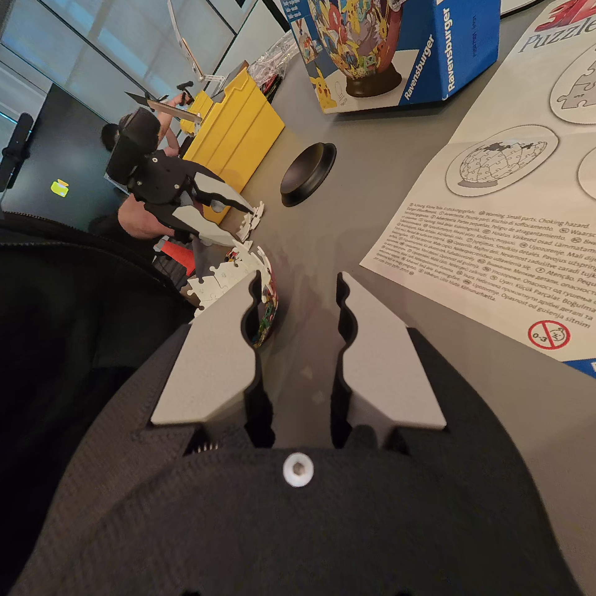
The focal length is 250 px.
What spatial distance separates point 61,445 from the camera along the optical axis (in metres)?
0.20

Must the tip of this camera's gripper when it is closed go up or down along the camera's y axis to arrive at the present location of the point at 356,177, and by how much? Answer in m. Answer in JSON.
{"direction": "up", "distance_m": 0.101}

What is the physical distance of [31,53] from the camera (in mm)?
3231

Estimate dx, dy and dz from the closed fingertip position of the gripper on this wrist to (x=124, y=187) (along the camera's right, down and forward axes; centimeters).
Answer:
(-203.8, -127.4, 277.6)

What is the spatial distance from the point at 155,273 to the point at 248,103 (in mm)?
327

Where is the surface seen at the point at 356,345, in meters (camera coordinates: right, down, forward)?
(0.020, 0.016, 0.084)

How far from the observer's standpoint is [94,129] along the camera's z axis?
265.7 centimetres

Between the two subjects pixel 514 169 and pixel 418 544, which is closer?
pixel 418 544

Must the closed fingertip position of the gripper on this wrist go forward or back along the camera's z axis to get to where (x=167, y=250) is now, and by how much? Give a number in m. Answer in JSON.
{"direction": "forward", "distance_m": 2.695}

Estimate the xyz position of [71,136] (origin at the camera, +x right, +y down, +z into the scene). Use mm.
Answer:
(-2372, -1698, 2622)

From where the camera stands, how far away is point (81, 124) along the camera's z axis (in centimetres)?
261.2

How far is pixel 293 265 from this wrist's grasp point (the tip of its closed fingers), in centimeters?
10.3

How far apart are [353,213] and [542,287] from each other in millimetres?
144

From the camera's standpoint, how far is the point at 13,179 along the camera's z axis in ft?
8.63

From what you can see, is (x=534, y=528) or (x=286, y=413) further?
(x=286, y=413)

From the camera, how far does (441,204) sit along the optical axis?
0.16 meters

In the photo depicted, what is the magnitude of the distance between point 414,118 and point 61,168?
385.9 centimetres

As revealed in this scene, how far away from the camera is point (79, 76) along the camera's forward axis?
349.5cm

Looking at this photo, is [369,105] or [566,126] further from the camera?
[369,105]

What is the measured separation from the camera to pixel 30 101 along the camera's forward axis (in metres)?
3.25

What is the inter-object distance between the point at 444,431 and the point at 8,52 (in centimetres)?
565.0

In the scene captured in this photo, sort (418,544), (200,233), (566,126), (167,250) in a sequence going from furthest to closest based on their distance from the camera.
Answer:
(167,250) → (200,233) → (566,126) → (418,544)

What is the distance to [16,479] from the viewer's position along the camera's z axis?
0.18 m

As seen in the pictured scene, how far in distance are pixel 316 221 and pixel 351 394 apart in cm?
21.8

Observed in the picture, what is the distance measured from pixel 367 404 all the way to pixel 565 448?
8.0cm

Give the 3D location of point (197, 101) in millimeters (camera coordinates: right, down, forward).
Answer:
(-708, -1384, 1757)

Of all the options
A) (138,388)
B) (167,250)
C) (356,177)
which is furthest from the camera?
(167,250)
